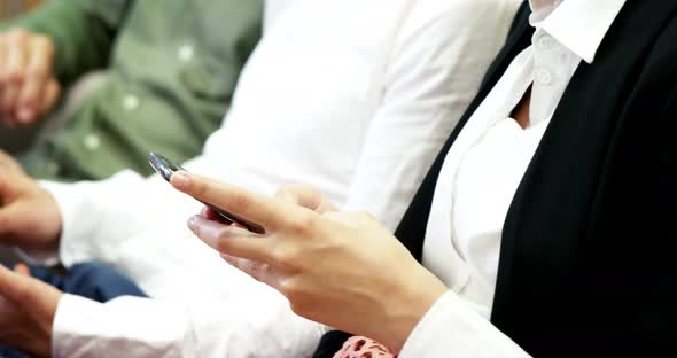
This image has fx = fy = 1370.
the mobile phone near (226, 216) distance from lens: 82.5 cm.
